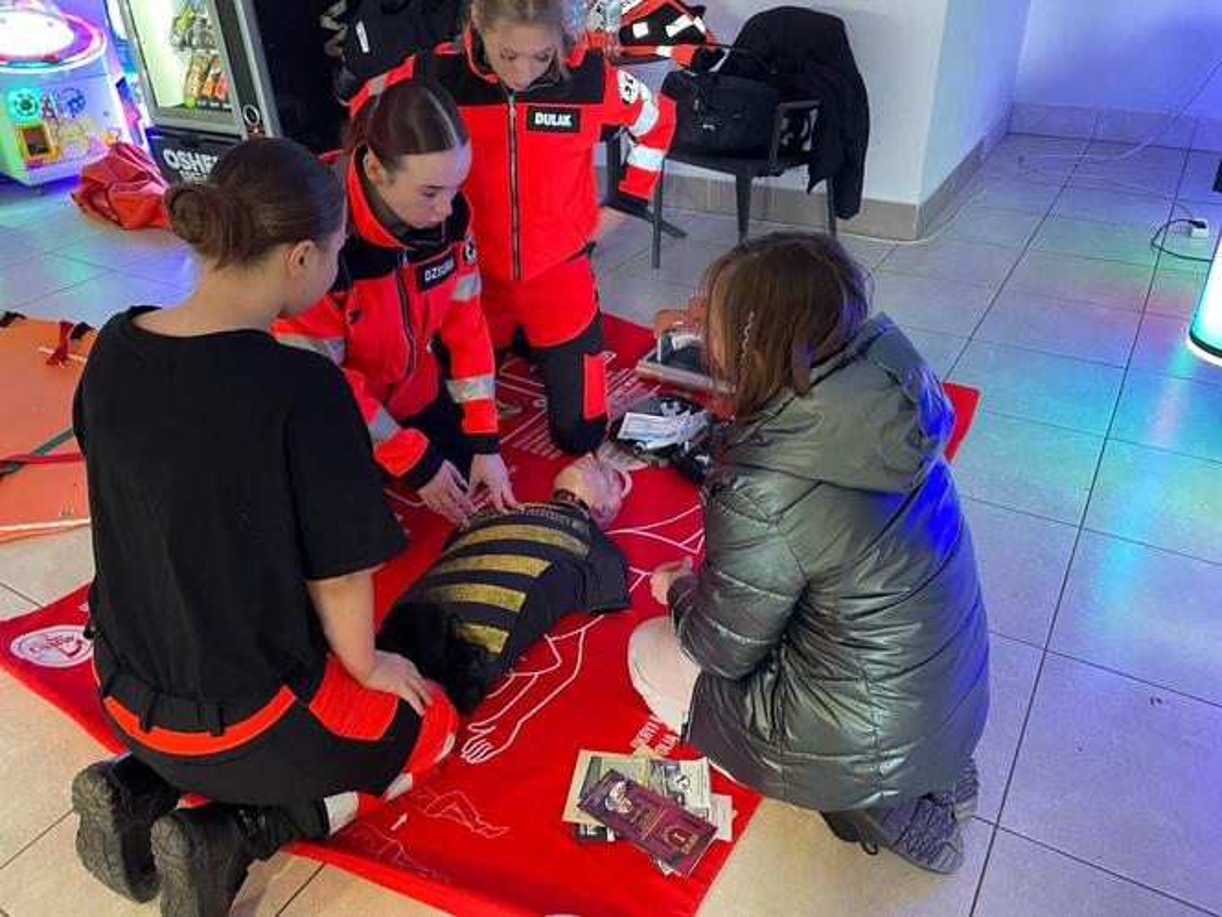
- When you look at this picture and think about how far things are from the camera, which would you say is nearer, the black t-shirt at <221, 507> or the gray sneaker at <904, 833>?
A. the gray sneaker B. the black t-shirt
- B.
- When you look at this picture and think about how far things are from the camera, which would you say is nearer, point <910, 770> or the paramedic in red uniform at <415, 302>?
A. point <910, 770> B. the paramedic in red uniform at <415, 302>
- A.
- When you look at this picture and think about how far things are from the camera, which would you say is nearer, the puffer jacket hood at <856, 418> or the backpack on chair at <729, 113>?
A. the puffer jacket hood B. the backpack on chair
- A.
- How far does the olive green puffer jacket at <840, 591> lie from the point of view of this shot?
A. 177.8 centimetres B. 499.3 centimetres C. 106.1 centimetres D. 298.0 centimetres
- A.
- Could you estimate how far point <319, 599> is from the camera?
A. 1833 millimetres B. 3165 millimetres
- A.
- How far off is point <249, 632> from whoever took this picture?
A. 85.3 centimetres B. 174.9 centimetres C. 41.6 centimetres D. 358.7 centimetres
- B.
